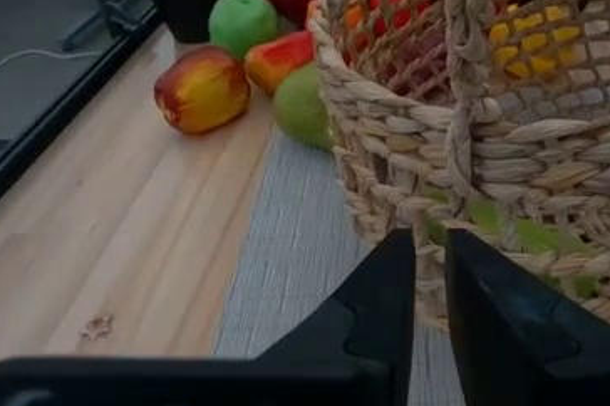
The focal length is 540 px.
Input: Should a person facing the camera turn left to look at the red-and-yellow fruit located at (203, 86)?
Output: no
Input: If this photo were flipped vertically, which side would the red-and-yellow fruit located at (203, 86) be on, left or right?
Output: left
